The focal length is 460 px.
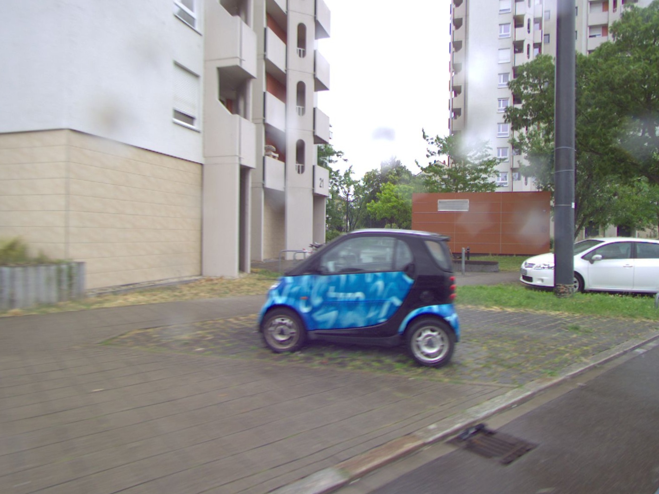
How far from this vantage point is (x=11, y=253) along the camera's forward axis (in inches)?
311

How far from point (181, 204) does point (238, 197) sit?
2651 millimetres

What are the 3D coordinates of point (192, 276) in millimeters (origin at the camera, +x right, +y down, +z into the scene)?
(-3729, 773, 12485)

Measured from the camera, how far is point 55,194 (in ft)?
28.9

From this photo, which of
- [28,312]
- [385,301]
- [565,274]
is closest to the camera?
[385,301]

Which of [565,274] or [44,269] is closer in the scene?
[44,269]

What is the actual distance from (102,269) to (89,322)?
3080mm

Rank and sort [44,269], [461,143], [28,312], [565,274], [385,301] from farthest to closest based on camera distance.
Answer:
[461,143] → [565,274] → [44,269] → [28,312] → [385,301]

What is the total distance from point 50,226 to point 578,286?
12.2 m

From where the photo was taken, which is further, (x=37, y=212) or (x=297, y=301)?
(x=37, y=212)

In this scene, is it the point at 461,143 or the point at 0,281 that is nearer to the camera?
the point at 0,281

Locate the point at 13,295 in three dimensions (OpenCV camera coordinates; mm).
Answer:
(-5344, 781, 7720)

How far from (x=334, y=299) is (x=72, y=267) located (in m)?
5.65

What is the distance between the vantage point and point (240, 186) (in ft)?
42.1

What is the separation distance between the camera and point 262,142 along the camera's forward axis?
19361 millimetres

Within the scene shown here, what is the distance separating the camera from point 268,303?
5752mm

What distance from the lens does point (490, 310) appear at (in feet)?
29.4

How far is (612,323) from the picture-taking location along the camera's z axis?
8.11 metres

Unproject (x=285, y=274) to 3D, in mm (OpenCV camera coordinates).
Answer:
(-552, 336, 5751)

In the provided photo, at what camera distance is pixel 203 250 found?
13074 millimetres

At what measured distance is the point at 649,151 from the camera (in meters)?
18.7

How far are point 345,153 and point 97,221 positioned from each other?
27083 mm

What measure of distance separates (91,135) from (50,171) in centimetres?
104
